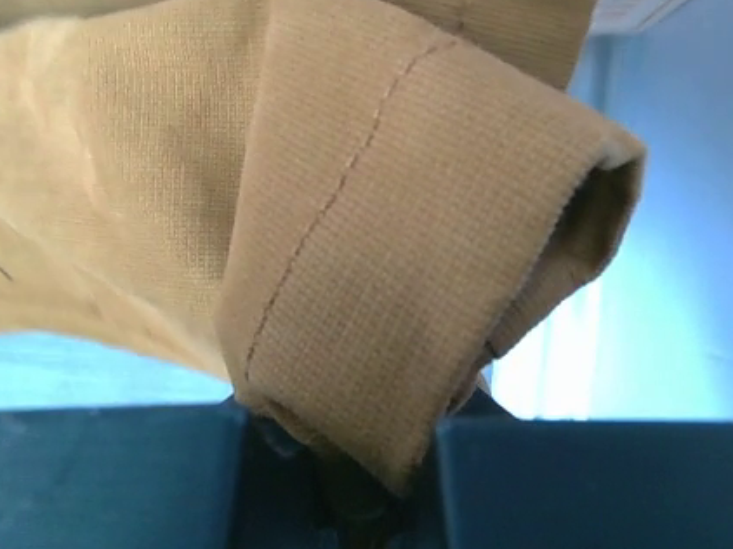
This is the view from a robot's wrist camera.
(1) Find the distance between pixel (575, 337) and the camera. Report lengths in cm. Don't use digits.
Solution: Forty-three centimetres.
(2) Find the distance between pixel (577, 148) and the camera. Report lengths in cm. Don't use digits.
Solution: Seven centimetres.
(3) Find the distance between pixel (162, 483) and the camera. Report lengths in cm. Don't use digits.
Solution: Four centimetres.
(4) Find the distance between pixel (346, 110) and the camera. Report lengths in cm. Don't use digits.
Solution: Eight centimetres.
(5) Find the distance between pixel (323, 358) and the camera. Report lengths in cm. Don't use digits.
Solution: Eight centimetres.
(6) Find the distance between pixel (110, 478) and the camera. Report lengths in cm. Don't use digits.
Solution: Three centimetres.
